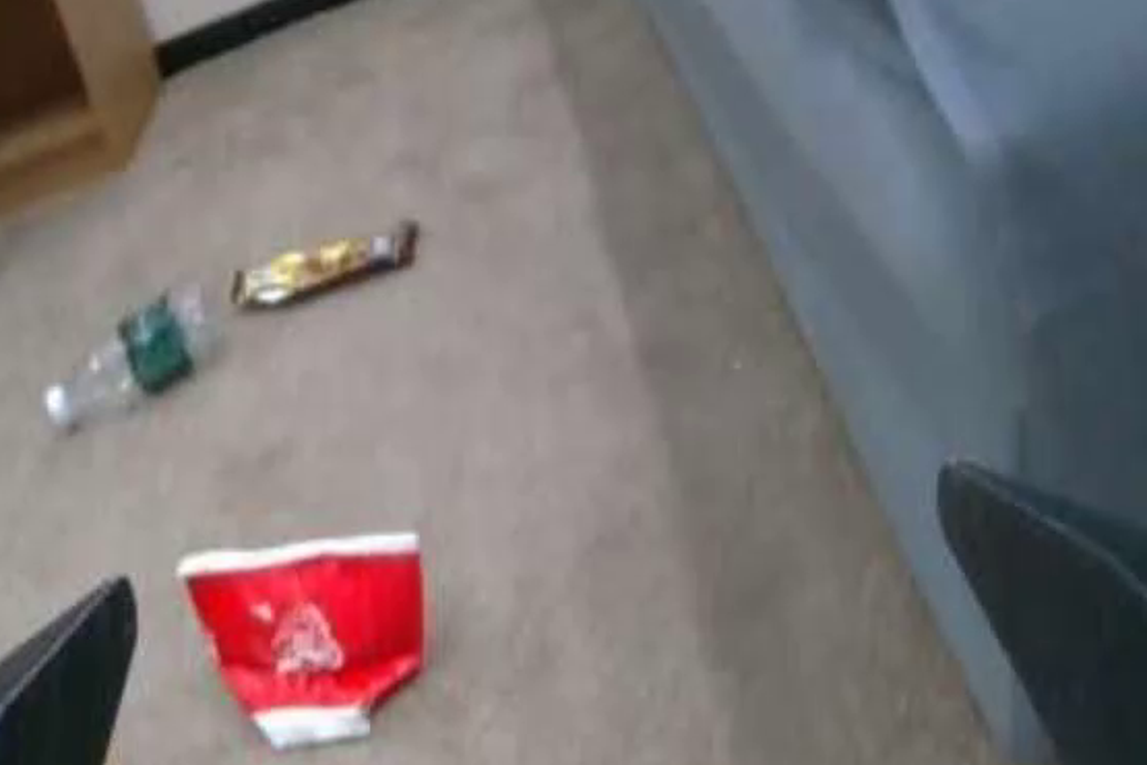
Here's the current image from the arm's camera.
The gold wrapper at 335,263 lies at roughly 106.9 centimeters from the camera.
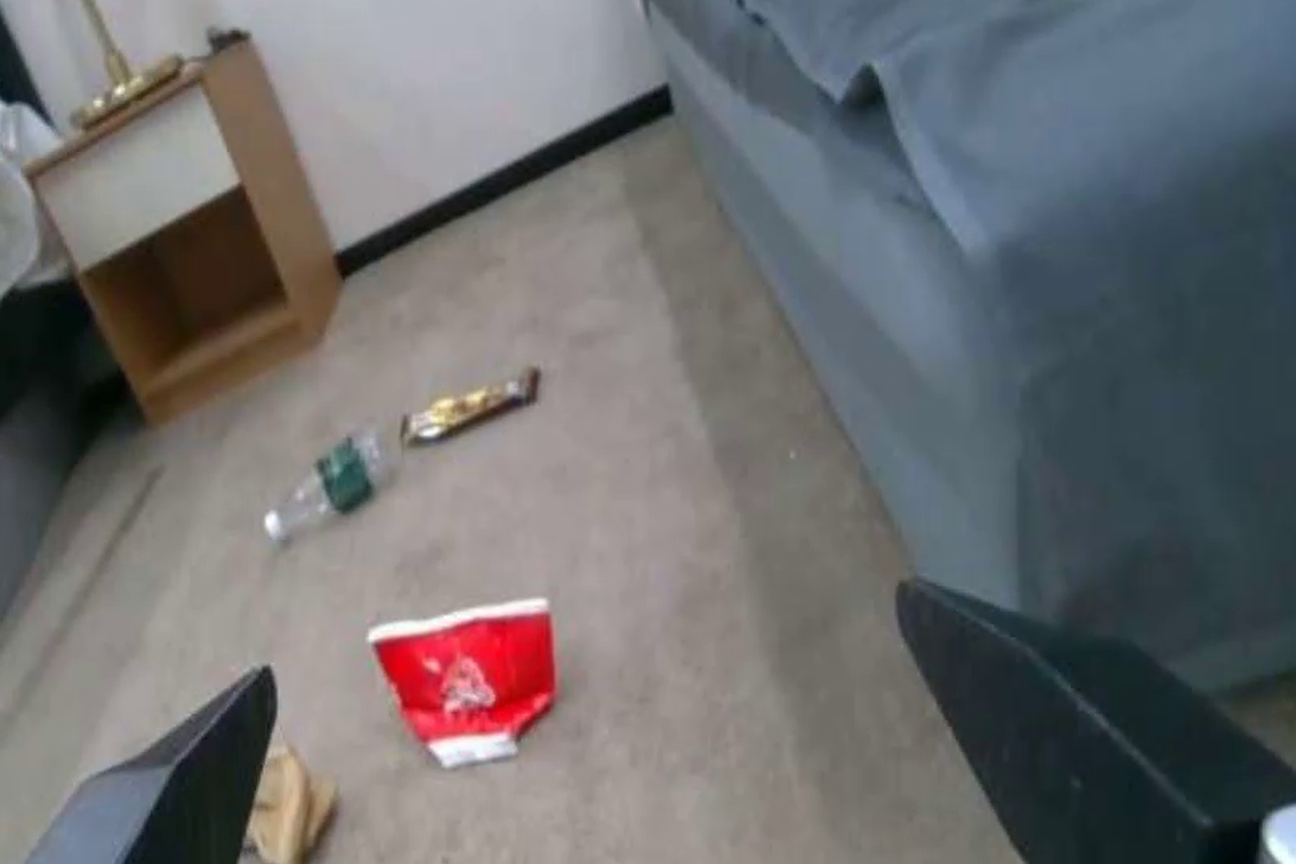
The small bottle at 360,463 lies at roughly 102.7 centimeters from the camera.
